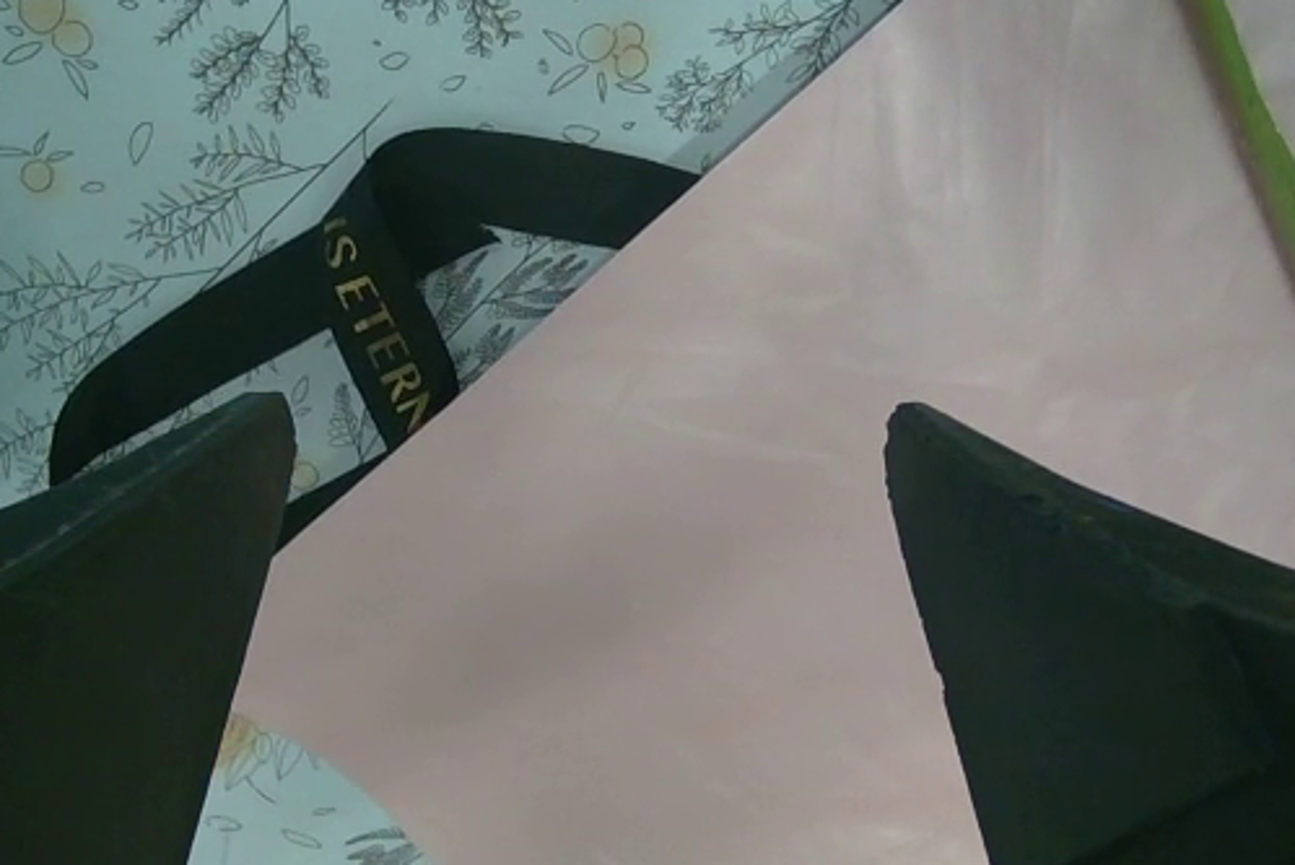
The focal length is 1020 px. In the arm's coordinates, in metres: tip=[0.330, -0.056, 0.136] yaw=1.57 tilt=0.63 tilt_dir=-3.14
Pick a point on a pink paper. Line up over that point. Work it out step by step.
Pink paper: pixel (600, 637)
Going straight down, the gripper lands at: (592, 269)
Gap right in the image ≈ 0.003 m
Gap up in the image ≈ -0.110 m
Image right, in the arm's axes = (cos(yaw), sin(yaw)) = (cos(1.57), sin(1.57)) = (0.001, 1.000)
Image up, in the arm's axes = (-sin(yaw), cos(yaw)) = (-1.000, 0.001)
Move = gap right × image right + gap up × image up = 0.003 × (0.001, 1.000) + (-0.110) × (-1.000, 0.001) = (0.110, 0.003) m
Target = tip + move = (0.330, -0.056) + (0.110, 0.003) = (0.440, -0.053) m
Length of the move = √(0.110² + 0.003²) = 0.110 m
Lined up before the move (within 0.02 m)? 0.110 ≥ 0.02, so no
